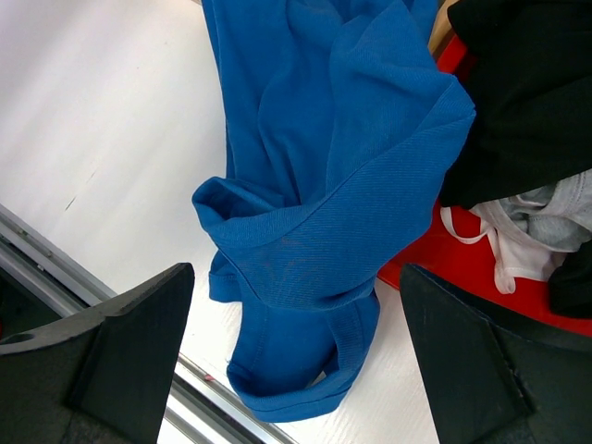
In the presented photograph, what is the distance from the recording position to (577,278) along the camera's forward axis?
252 mm

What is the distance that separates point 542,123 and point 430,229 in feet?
0.39

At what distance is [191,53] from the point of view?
37.7cm

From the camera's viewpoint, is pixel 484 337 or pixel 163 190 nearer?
pixel 484 337

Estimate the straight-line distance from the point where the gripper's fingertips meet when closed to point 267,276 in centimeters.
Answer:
9.7

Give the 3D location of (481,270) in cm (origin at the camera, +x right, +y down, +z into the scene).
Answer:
(14.7, 3.6, 29.2)

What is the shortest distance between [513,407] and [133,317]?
92 millimetres

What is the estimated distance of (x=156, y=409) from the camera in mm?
112

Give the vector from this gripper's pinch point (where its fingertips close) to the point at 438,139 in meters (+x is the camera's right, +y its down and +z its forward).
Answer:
(0.079, -0.068, 0.051)

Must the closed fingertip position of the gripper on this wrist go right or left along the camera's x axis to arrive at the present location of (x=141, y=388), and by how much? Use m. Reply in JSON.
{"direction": "left", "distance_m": 0.043}

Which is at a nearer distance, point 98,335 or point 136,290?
point 98,335

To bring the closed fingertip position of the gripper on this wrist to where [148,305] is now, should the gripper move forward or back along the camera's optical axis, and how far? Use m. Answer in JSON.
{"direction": "back", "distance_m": 0.043}

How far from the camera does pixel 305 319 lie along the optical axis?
0.963 ft

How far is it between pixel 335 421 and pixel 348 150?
21.7 centimetres

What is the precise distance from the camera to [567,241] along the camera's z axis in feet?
0.82

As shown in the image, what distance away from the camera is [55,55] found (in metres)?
0.40

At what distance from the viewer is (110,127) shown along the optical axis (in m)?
0.37

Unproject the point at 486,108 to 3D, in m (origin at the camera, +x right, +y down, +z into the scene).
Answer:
(0.115, -0.072, 0.222)

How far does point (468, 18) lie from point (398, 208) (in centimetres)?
13.9

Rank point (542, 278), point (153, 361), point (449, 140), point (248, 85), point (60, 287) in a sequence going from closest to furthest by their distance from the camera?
point (153, 361)
point (449, 140)
point (542, 278)
point (248, 85)
point (60, 287)

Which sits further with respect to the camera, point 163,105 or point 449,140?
point 163,105

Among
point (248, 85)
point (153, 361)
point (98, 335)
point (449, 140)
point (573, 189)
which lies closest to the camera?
point (98, 335)

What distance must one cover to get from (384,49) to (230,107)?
0.493 ft

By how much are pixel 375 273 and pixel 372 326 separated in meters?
0.07

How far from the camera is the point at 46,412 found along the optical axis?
0.211 feet

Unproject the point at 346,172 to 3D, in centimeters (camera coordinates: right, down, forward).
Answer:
(3.1, -3.6, 24.4)

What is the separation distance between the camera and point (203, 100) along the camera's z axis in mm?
364
